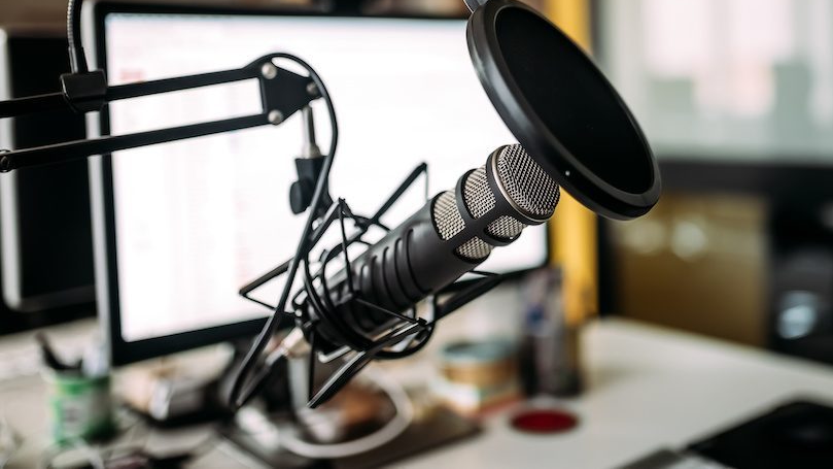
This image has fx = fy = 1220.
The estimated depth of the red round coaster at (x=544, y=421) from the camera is 1.34 m.
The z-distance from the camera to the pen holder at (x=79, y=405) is 1.32 m.
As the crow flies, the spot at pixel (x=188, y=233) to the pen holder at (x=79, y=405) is 0.26 m.
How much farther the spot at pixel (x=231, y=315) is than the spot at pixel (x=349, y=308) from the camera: 0.25 m.
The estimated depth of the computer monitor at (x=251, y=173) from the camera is 1.26 m.
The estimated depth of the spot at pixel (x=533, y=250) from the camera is 1.49 m.
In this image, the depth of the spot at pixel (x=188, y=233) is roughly 1.23 m.
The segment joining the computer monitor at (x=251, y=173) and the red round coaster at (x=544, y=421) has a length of 0.42 m.
